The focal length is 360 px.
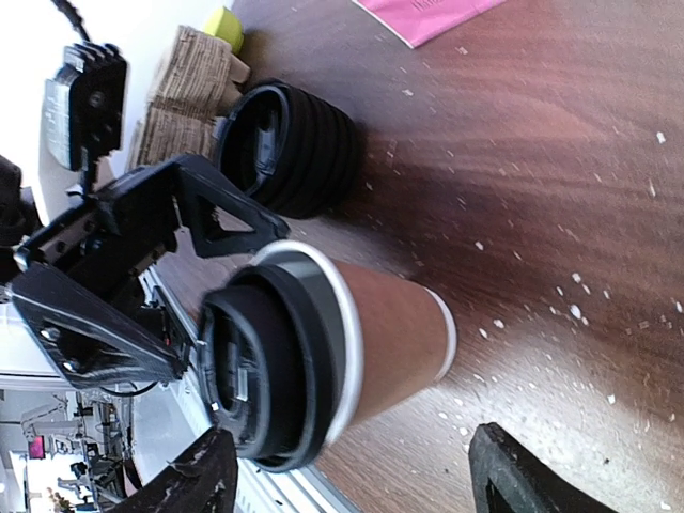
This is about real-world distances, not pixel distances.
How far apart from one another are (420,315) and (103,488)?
402.4 cm

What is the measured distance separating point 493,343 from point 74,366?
0.204 m

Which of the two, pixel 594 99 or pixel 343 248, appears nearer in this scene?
pixel 594 99

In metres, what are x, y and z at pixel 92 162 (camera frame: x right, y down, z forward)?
(-0.117, -0.042, 0.134)

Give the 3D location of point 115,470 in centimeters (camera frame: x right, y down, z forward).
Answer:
(-238.9, 223.8, 275.0)

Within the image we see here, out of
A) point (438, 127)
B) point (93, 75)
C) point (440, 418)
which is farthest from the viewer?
point (438, 127)

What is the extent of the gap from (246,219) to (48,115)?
11.5cm

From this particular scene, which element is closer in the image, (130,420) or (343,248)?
(343,248)

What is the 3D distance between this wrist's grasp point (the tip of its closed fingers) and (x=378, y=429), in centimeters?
13.6

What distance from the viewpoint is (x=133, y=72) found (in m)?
0.520

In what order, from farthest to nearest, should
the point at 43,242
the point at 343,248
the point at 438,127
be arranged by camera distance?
the point at 343,248, the point at 438,127, the point at 43,242

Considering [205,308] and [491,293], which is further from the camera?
[491,293]

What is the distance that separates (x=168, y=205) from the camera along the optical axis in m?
0.201

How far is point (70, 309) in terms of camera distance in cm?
10.9

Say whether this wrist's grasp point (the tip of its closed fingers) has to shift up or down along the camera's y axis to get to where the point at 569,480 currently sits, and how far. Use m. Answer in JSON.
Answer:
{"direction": "down", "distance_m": 0.053}

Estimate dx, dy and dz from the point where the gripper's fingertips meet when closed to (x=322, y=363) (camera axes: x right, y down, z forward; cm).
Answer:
(-1.0, -1.8, 2.4)

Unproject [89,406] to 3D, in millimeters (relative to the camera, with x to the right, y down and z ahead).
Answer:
(-938, 555, 1007)

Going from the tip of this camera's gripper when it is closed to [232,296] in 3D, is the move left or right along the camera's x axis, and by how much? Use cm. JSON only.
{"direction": "left", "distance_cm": 4.4}

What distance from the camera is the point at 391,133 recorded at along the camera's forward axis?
235mm

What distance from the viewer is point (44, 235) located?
133 millimetres

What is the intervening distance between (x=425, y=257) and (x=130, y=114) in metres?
0.609

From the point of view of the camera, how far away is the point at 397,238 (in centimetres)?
22.2

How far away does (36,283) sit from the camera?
108 millimetres

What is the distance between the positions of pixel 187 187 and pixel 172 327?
36.2cm

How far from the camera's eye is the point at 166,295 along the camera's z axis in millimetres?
539

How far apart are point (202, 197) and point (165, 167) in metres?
0.029

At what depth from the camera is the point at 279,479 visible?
0.920 ft
